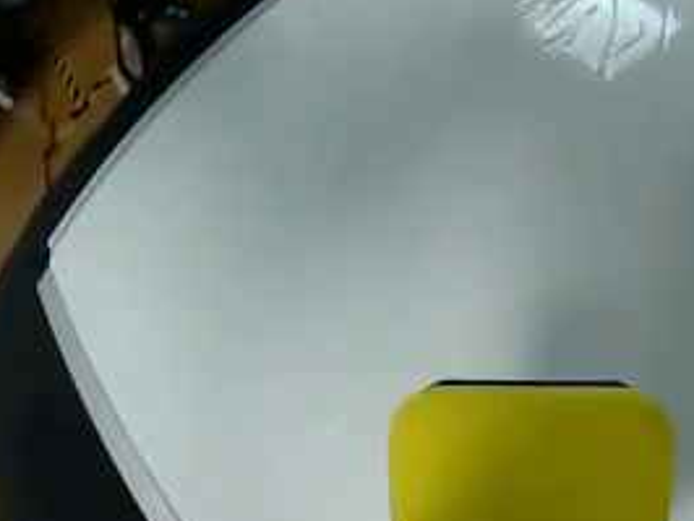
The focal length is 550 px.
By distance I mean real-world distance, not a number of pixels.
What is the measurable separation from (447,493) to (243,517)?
16.8cm

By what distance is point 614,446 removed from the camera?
7.3 cm

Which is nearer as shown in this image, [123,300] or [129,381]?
[129,381]

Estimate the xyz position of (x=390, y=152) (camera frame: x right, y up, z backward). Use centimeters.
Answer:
(1.8, 5.0, -25.3)

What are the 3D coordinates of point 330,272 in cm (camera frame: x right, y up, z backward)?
(-0.7, -0.5, -24.1)

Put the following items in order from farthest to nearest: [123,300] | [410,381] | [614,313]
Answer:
[123,300]
[410,381]
[614,313]

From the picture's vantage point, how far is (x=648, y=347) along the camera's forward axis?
0.174 meters

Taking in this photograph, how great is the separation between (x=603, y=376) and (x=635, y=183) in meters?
0.082

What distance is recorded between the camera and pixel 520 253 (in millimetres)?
208

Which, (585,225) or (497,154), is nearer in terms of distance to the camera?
(585,225)

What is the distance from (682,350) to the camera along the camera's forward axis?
0.168 meters

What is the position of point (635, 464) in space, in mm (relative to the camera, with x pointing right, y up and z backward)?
(43, -31, -71)

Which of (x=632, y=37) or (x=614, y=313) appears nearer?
(x=614, y=313)

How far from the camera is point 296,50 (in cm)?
31.3

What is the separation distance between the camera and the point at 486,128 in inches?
9.34

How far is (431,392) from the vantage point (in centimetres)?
8.5

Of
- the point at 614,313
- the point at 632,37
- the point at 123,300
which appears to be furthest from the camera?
the point at 123,300

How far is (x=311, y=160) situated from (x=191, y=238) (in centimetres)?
7.5

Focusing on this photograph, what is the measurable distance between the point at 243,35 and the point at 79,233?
161mm

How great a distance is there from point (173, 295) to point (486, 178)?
0.164 meters

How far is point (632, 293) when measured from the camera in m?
0.184

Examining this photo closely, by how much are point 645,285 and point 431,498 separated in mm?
144

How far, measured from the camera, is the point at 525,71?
242mm
